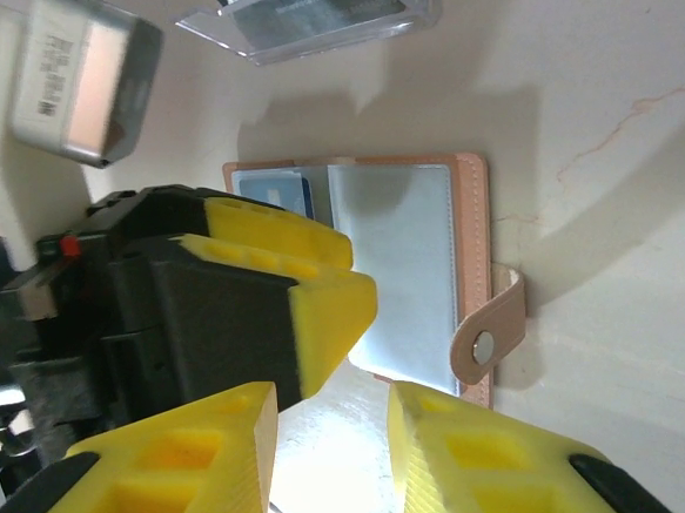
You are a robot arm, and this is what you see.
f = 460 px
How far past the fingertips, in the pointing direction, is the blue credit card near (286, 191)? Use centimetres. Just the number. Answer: 13.8
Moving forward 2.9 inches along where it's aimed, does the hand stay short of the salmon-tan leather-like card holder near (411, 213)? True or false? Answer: true
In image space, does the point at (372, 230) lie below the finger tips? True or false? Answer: false
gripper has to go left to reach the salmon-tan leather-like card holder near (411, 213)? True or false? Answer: false
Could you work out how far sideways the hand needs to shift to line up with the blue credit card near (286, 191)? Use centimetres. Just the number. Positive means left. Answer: 2.2
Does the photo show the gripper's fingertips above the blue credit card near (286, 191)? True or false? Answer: false
